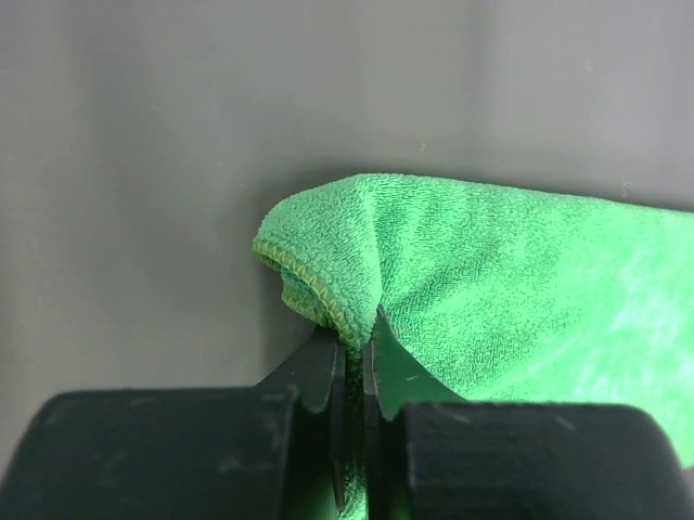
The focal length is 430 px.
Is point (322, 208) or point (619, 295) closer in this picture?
point (322, 208)

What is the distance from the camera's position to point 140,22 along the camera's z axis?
0.109 meters

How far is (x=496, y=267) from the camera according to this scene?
14.9 centimetres

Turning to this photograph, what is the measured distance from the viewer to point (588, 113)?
169mm

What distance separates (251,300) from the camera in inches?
5.47

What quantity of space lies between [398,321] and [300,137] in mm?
67

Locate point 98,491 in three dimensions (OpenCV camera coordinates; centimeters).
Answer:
(-1.8, 1.6, 3.0)

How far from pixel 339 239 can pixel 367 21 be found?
69 mm

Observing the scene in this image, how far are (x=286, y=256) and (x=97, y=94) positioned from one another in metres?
0.065

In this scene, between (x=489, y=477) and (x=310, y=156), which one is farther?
(x=310, y=156)

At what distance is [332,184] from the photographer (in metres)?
0.128

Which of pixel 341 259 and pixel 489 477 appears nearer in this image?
pixel 489 477

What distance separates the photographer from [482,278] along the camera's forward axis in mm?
148

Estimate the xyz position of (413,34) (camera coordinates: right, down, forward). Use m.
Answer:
(0.020, -0.073, 0.135)

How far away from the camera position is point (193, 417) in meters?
0.033

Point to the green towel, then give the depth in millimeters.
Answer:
(488,282), 149 millimeters

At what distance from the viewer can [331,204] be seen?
0.405 feet

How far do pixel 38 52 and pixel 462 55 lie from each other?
4.83 inches
